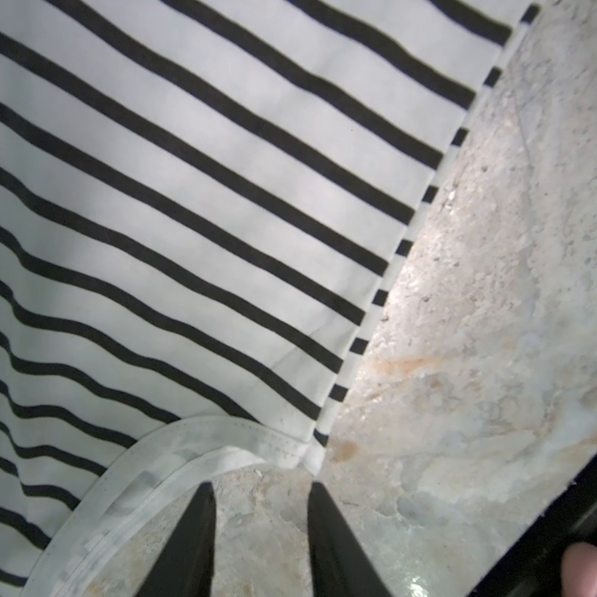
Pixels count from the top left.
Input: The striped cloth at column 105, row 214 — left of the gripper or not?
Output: yes
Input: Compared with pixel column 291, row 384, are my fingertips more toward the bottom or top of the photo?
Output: Bottom.
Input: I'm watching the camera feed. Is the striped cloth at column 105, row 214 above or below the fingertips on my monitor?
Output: Above.
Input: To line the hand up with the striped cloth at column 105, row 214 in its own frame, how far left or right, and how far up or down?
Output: 5.4 centimetres left, then 6.1 centimetres up.
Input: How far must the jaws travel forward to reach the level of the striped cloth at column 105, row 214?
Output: 6.2 centimetres forward.
